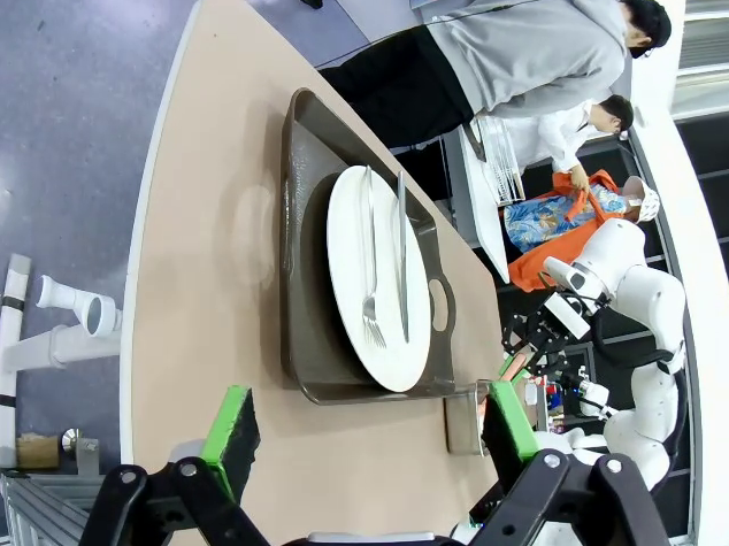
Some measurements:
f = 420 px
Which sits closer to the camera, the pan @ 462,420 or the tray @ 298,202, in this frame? the tray
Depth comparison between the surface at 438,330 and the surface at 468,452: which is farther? the surface at 438,330
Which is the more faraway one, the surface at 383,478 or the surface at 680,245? the surface at 680,245
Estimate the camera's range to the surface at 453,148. 1458 millimeters
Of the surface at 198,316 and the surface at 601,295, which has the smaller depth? the surface at 198,316
